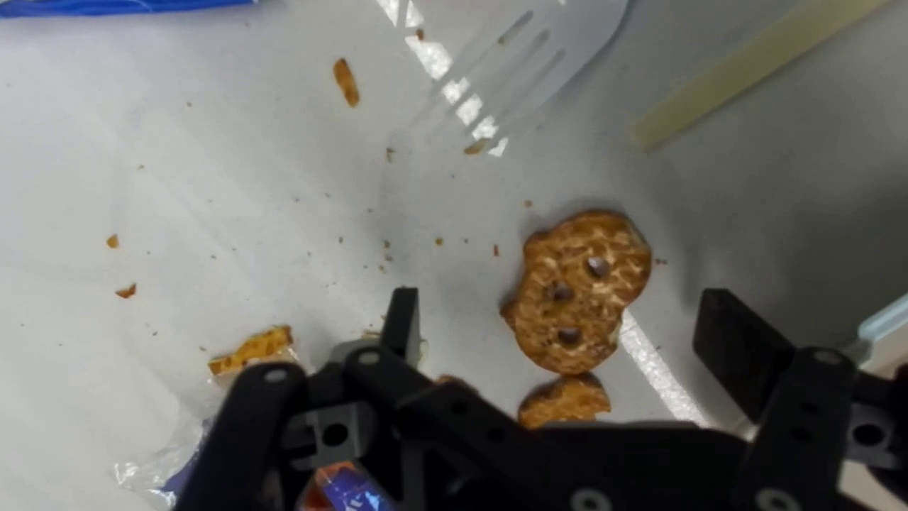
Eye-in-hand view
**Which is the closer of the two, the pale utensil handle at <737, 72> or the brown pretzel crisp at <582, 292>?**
The pale utensil handle.

